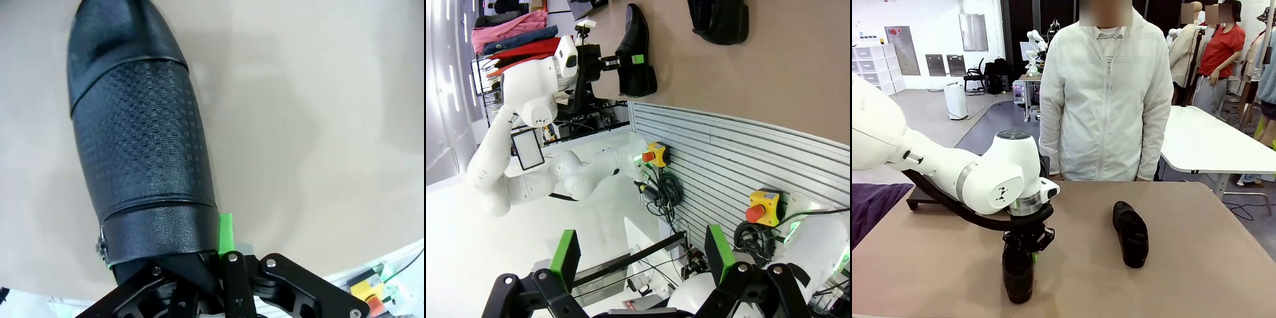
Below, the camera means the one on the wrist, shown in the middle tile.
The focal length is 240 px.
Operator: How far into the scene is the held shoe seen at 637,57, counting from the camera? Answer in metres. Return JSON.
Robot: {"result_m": 0.581}
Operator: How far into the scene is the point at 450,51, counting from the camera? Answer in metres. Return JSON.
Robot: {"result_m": 3.519}
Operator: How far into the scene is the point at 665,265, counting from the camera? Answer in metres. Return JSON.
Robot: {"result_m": 1.061}
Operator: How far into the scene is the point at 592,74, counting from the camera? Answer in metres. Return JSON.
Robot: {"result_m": 0.523}
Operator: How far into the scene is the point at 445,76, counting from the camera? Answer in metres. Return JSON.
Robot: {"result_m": 3.286}
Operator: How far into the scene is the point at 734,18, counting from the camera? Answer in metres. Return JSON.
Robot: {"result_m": 0.312}
